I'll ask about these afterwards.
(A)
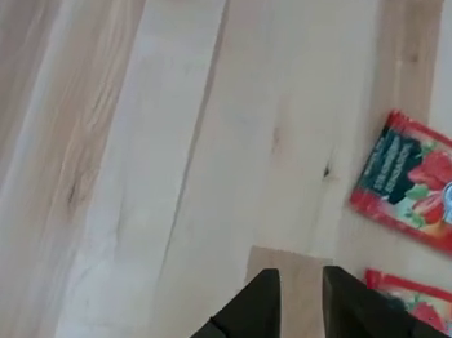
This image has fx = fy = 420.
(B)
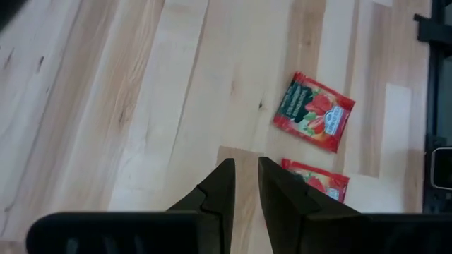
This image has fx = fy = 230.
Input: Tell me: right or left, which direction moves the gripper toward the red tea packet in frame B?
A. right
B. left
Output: A.
